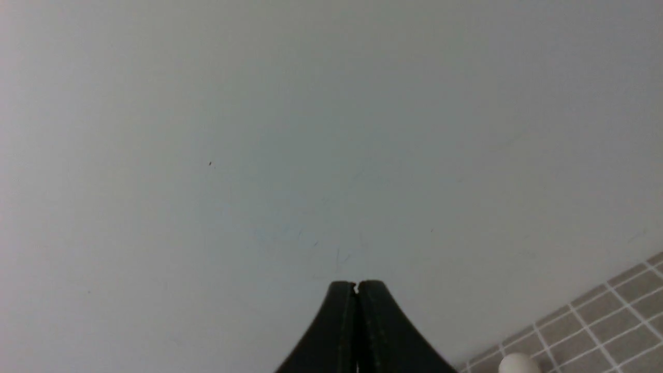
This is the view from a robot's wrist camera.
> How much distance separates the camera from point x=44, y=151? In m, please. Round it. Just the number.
0.52
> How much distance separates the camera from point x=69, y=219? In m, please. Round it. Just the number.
0.56
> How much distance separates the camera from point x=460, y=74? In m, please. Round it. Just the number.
0.50
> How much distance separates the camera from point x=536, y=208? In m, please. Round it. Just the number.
0.56
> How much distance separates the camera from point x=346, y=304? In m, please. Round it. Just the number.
0.10
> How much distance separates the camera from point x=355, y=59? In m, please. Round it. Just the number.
0.49
